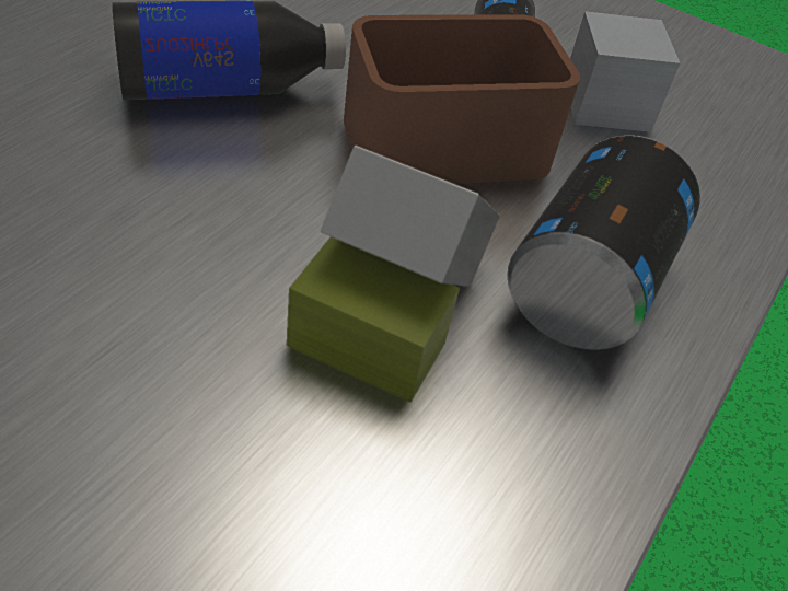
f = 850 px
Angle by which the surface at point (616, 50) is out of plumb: 89°
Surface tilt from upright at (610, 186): 77°
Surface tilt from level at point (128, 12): 7°
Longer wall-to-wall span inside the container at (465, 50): 12.0 cm
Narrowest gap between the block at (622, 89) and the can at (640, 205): 9.8 cm
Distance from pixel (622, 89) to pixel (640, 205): 18.0 cm
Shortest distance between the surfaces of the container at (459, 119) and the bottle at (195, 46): 1.7 cm
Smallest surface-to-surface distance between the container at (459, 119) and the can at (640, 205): 3.4 cm
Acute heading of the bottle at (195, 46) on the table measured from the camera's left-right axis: 14°
